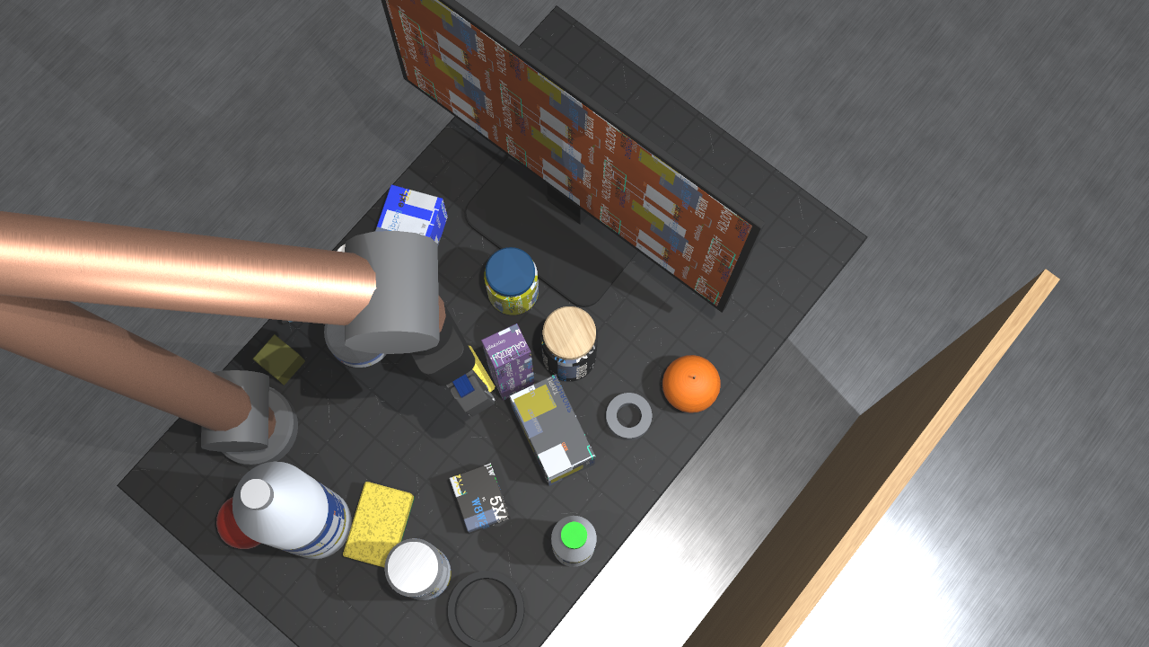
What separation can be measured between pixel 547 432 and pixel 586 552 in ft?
0.519

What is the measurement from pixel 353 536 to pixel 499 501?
185mm

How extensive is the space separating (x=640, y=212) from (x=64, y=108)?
1.566 m

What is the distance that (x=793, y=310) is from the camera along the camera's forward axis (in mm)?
1611

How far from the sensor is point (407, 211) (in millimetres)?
1568

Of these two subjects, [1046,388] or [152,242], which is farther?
[1046,388]

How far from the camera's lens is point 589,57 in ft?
5.585

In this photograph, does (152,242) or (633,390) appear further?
(633,390)

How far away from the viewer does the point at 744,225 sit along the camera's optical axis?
121.9 centimetres

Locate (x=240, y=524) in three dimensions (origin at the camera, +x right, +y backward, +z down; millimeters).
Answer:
(-355, -1299, 213)

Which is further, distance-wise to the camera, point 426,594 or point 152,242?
point 426,594

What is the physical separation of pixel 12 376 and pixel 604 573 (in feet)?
3.874

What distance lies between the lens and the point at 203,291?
36.03 inches

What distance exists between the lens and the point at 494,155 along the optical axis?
1.664 m

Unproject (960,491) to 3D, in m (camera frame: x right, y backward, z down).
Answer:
(0.719, -2.278, 0.313)

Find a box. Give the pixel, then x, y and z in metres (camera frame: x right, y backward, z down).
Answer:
[509,360], at (-0.074, -1.396, 0.042)

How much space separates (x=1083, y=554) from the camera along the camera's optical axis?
7.380ft

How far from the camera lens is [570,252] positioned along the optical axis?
1.619 metres
